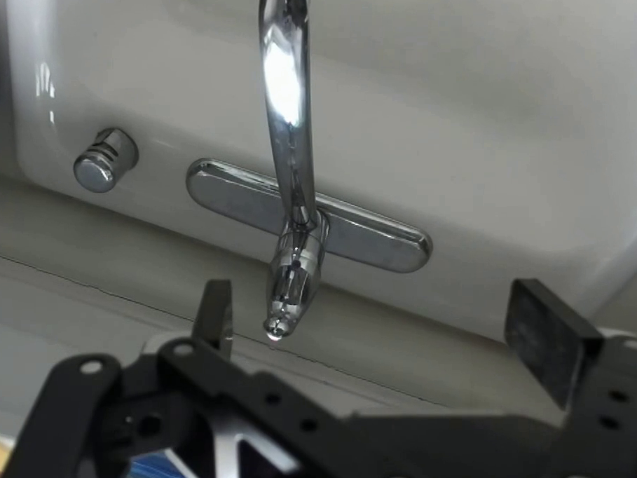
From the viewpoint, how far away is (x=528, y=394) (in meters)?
0.570

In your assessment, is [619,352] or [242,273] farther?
[242,273]

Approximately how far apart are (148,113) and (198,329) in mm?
405

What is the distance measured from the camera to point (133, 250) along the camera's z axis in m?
0.530

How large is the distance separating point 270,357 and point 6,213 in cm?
32.1

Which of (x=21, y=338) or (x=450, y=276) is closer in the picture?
(x=21, y=338)

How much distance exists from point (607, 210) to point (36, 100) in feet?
1.803

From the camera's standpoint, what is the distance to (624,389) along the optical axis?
9.9 cm

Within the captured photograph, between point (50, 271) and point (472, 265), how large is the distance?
42.9 centimetres

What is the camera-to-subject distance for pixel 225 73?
0.458m

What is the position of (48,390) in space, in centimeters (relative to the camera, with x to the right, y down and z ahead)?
(-5.2, 2.9, 9.6)

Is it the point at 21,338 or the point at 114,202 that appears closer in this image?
the point at 21,338

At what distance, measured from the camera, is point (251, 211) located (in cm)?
51.8

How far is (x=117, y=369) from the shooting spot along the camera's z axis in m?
0.104

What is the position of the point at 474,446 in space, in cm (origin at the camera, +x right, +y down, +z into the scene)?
(2.6, 3.5, 9.0)

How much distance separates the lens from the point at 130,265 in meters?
0.520

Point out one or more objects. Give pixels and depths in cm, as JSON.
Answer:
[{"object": "spout", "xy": [285, 87], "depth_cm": 30.2}, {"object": "handle", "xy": [292, 286], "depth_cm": 42.2}]

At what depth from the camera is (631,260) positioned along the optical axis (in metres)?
0.520
